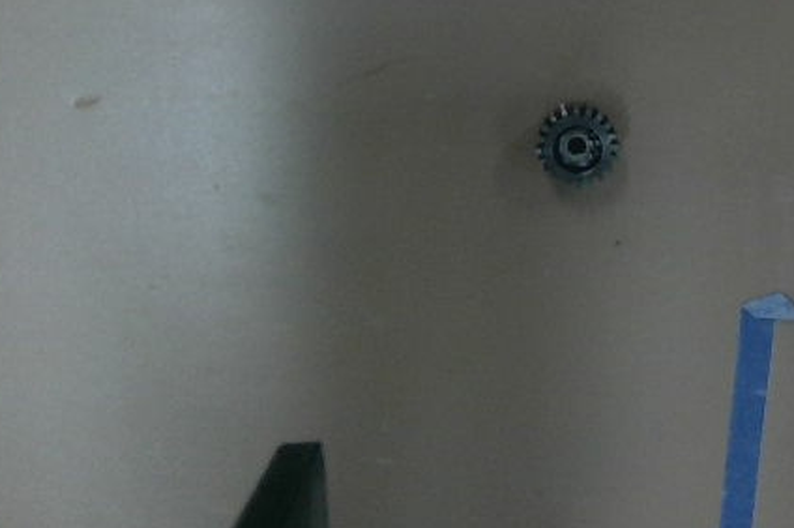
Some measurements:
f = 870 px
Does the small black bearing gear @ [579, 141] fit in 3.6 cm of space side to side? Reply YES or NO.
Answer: YES
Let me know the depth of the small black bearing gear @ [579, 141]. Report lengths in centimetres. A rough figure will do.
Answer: 23 cm
